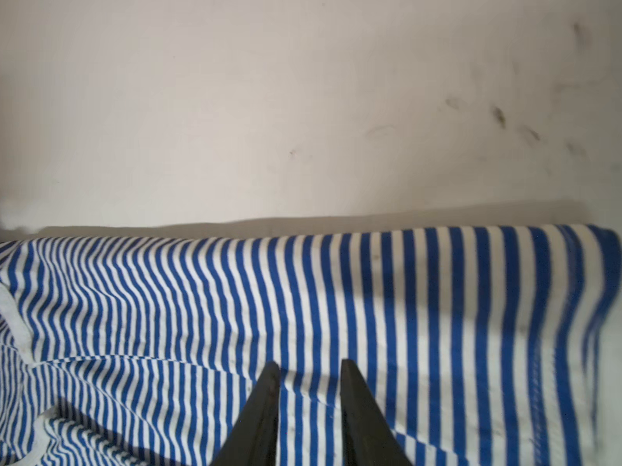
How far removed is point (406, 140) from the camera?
0.124 m

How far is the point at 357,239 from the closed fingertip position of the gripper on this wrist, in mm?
62

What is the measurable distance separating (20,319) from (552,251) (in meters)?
0.352

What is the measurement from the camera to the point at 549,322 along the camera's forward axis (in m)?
0.105

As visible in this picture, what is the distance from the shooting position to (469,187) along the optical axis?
11.7 cm

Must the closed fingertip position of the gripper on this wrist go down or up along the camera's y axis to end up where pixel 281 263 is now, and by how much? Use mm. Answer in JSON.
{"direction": "up", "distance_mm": 33}

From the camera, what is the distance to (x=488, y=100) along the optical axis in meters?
0.113

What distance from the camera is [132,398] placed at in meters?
0.188

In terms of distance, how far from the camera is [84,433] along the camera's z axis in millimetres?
202

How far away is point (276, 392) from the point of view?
3.44 inches

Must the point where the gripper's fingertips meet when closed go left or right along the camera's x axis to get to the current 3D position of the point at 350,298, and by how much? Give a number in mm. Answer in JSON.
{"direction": "right", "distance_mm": 22}

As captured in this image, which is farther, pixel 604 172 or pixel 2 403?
pixel 2 403

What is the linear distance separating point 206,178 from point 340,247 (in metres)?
0.094

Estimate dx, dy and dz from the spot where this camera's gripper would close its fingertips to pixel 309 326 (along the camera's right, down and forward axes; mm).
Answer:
(1, -1, 48)

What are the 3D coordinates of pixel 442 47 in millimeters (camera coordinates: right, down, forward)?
(60, -79, 117)

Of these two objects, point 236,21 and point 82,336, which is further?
point 82,336

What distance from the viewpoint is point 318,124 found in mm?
136

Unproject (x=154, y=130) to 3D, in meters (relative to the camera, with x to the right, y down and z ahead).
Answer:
(-0.105, -0.064, 0.171)

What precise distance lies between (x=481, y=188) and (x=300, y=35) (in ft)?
0.381

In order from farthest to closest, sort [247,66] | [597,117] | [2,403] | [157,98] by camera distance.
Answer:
[2,403]
[157,98]
[247,66]
[597,117]

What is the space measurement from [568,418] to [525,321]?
0.140 ft

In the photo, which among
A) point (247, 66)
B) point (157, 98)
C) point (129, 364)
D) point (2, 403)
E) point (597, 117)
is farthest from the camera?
point (2, 403)

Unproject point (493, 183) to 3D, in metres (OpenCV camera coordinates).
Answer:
(0.080, -0.021, 0.114)

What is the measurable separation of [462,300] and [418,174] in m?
0.056

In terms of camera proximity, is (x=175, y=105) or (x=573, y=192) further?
(x=175, y=105)

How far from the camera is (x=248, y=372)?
0.509 ft
